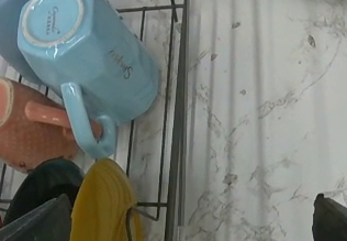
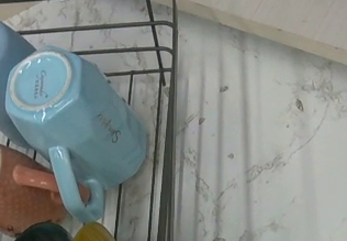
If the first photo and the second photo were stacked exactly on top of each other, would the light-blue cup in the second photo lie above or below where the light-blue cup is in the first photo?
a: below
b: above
a: below
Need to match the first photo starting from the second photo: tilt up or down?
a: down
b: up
a: down
